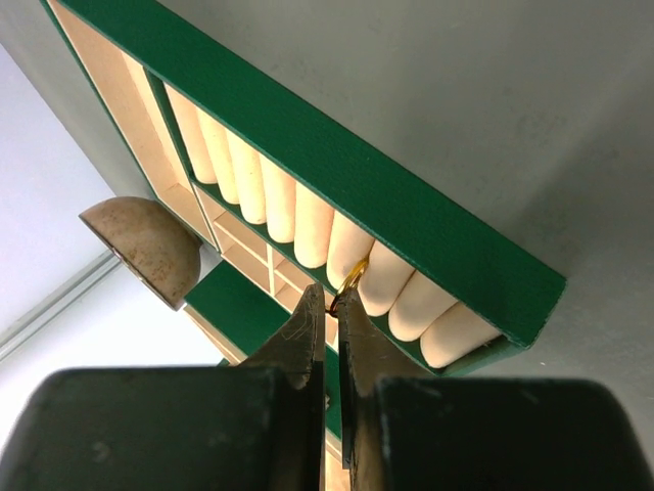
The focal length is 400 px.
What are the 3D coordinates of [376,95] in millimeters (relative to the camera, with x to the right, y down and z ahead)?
(12, -40, 107)

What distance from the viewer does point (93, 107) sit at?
32.3 centimetres

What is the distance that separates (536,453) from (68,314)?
886 mm

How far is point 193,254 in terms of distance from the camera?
0.394 meters

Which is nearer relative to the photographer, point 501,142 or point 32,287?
point 501,142

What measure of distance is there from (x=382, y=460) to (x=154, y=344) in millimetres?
788

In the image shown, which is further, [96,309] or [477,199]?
[96,309]

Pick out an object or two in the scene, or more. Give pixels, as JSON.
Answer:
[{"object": "small gold ring", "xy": [353, 277]}]

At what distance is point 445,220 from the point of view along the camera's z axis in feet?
0.372

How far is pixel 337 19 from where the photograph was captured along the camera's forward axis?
98mm

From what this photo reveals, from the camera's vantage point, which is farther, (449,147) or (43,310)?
(43,310)

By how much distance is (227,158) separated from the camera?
6.13 inches

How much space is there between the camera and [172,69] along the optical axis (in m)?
0.131

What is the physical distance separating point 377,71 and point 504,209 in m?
0.049

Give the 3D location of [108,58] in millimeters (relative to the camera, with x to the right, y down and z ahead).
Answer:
(-107, -90, 189)

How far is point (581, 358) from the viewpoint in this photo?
0.127 m

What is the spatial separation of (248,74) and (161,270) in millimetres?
267

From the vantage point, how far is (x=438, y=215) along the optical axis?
0.114 meters
